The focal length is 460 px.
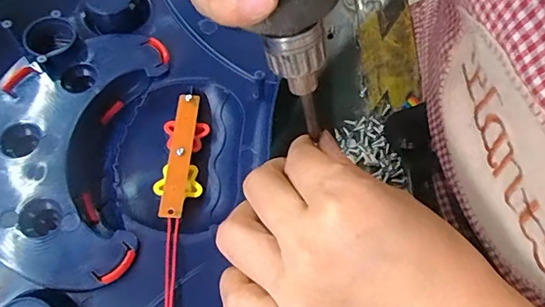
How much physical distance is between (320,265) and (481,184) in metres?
0.101

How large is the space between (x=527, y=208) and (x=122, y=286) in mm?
191

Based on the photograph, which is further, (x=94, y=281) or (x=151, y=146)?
(x=151, y=146)

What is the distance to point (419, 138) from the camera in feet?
0.970

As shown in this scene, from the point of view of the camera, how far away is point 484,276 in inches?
6.78

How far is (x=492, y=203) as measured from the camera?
0.711 feet

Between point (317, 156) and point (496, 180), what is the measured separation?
0.271ft

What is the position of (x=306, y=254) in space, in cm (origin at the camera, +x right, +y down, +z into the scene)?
(1.3, 3.7, 17.0)

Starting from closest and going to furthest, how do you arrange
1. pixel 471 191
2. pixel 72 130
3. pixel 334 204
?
1. pixel 334 204
2. pixel 471 191
3. pixel 72 130

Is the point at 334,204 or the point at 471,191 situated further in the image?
the point at 471,191

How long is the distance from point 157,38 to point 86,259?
5.66 inches

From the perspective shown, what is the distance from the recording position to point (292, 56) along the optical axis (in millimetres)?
184

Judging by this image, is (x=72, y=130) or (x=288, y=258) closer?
(x=288, y=258)

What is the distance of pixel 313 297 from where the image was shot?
6.87 inches

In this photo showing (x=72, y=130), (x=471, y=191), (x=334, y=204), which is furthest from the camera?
(x=72, y=130)

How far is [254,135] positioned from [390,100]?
11.4 cm

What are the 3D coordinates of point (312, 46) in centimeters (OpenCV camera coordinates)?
(1.6, -4.2, 18.2)

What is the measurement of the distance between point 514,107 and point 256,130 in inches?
5.71

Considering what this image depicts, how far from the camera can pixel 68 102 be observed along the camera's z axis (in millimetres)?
275

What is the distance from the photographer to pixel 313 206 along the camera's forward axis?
175mm

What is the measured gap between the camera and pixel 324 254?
0.169m

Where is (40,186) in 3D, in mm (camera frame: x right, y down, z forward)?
(-126, 18, 253)

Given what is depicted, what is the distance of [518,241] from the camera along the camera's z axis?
20.3 cm
